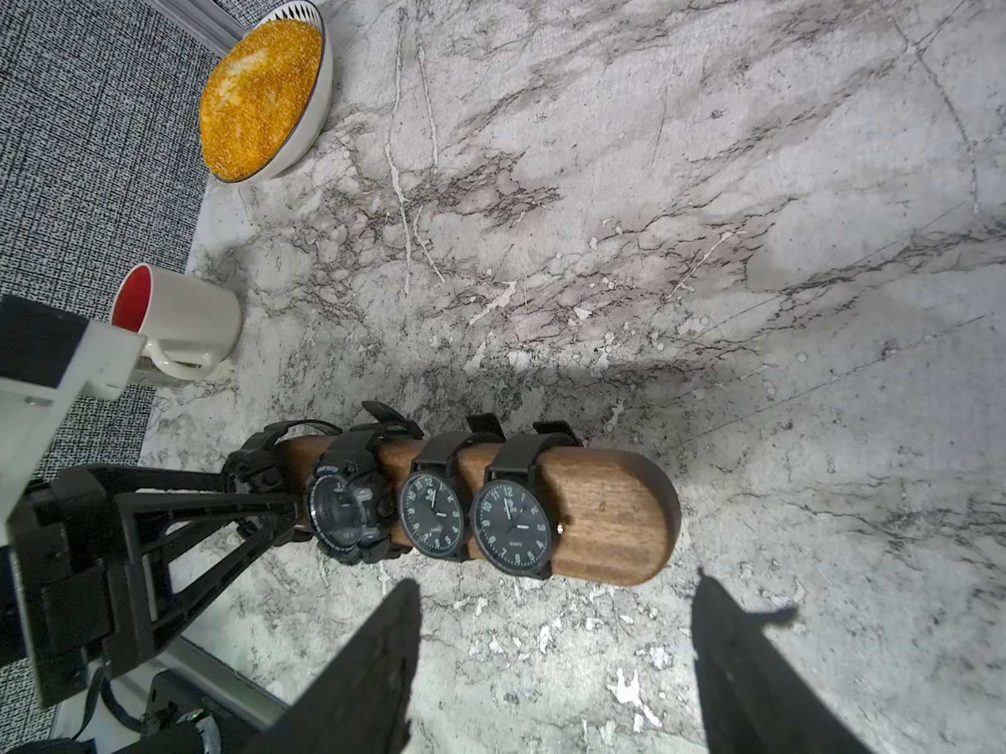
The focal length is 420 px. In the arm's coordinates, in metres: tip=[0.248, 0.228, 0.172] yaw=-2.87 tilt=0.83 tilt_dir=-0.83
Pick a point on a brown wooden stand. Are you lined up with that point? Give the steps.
Brown wooden stand: at (612, 493)
Where the gripper would land if lowered vertically: (649, 557)
Gap right in the image ≈ -0.013 m
Gap up in the image ≈ 0.022 m
Image right, in the arm's axes = (cos(yaw), sin(yaw)) = (cos(-2.87), sin(-2.87)) = (-0.963, -0.268)
Image up, in the arm's axes = (-sin(yaw), cos(yaw)) = (0.268, -0.963)
Move = gap right × image right + gap up × image up = -0.013 × (-0.963, -0.268) + 0.022 × (0.268, -0.963) = (0.018, -0.018) m
Goal = tip + move = (0.248, 0.228) + (0.018, -0.018) = (0.266, 0.210) m
Distance to move = √(0.018² + (-0.018)²) = 0.025 m
Lined up (within 0.02 m)? 0.025 ≥ 0.02, so no
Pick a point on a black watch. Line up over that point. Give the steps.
Black watch: at (432, 504)
Where the gripper would land if lowered vertically: (649, 557)
Gap right in the image ≈ -0.101 m
Gap up in the image ≈ 0.016 m
Image right, in the arm's axes = (cos(yaw), sin(yaw)) = (cos(-2.87), sin(-2.87)) = (-0.963, -0.268)
Image up, in the arm's axes = (-sin(yaw), cos(yaw)) = (0.268, -0.963)
Move = gap right × image right + gap up × image up = -0.101 × (-0.963, -0.268) + 0.016 × (0.268, -0.963) = (0.102, 0.012) m
Goal = tip + move = (0.248, 0.228) + (0.102, 0.012) = (0.350, 0.240) m
Distance to move = √(0.102² + 0.012²) = 0.103 m
Lined up before the move (within 0.02 m)? 0.103 ≥ 0.02, so no
